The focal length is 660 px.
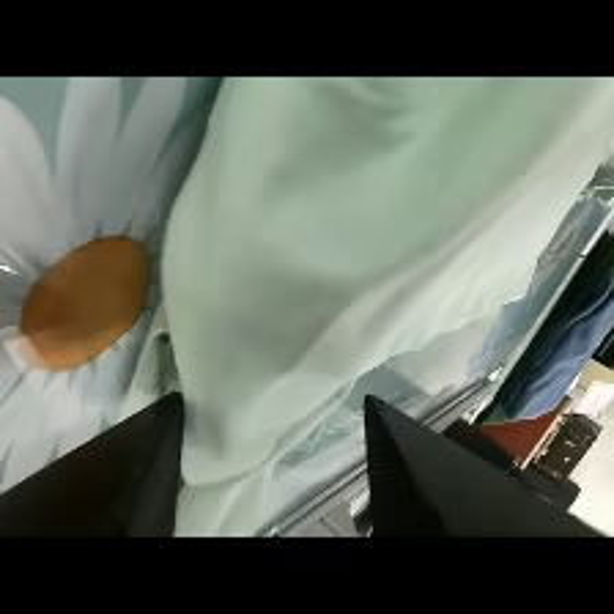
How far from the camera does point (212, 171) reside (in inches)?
6.52

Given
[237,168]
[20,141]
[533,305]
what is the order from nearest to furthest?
[20,141] < [237,168] < [533,305]

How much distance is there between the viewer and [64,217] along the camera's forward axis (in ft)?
0.469

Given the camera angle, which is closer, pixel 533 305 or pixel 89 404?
pixel 89 404

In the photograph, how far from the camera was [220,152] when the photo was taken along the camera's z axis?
0.535 feet

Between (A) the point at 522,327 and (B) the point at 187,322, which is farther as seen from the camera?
(A) the point at 522,327

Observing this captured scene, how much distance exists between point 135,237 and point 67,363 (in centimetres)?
3.8

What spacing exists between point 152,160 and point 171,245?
1.03 inches

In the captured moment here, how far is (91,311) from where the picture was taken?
167 mm

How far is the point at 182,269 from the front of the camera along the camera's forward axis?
0.180 metres

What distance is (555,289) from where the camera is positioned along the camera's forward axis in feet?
2.538

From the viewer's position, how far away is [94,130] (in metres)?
0.136

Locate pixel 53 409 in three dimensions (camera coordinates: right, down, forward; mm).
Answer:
(-62, 25, 177)

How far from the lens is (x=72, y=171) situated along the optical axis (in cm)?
13.8

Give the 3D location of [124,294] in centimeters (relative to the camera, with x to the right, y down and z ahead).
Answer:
(-4.2, -0.6, 17.3)

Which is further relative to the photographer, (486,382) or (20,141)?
(486,382)

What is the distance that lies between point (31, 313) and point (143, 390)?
0.058m

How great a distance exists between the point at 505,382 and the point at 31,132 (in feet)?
2.891

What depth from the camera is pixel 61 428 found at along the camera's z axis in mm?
184

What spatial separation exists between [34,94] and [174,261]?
6.4 cm

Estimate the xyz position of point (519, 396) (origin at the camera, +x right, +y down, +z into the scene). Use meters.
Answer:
(0.325, 0.110, 0.916)

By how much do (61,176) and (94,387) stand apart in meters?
0.070

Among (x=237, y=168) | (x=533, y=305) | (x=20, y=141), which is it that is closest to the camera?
(x=20, y=141)
